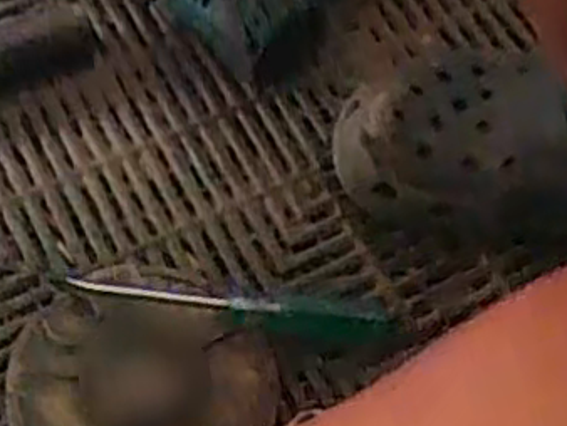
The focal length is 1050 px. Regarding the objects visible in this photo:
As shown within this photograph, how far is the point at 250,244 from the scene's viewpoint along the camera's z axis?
0.613 m

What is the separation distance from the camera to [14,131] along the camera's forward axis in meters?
0.627

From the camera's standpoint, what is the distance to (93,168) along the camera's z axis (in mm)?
626

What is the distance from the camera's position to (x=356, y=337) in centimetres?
59.2

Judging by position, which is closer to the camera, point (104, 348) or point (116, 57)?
point (104, 348)

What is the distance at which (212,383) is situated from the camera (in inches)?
21.99

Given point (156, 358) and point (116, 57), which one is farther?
point (116, 57)

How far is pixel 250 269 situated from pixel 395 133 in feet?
0.362

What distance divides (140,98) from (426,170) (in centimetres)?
18.6

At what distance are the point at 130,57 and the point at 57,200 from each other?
0.107 metres

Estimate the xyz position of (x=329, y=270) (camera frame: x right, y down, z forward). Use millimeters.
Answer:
(26, 33, 609)

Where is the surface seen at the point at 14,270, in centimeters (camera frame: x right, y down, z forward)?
(-15.3, 3.3, 58.9)

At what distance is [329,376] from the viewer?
1.918ft

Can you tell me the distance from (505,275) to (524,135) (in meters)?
0.082

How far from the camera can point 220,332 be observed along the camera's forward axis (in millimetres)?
572

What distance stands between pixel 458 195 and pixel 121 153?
19.9 cm

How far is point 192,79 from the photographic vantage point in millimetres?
661

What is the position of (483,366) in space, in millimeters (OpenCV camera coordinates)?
(65, 50, 351)

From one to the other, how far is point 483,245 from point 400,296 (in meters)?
0.054

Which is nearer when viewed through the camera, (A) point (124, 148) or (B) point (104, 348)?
(B) point (104, 348)

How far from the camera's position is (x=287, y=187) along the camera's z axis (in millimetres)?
631
